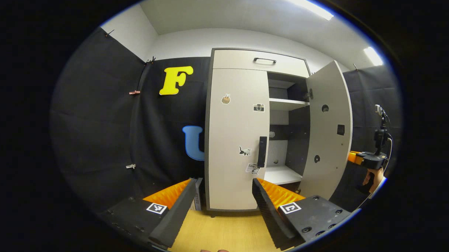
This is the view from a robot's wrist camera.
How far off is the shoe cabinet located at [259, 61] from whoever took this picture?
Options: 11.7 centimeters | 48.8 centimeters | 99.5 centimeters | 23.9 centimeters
48.8 centimeters

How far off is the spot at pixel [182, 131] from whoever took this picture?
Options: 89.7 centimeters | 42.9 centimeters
89.7 centimeters

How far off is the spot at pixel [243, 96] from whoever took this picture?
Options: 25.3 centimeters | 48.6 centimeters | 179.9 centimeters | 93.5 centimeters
48.6 centimeters

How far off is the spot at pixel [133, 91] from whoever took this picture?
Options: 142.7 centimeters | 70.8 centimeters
70.8 centimeters

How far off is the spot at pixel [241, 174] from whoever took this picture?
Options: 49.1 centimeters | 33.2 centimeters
49.1 centimeters

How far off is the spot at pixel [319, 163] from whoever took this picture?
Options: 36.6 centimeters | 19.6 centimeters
36.6 centimeters

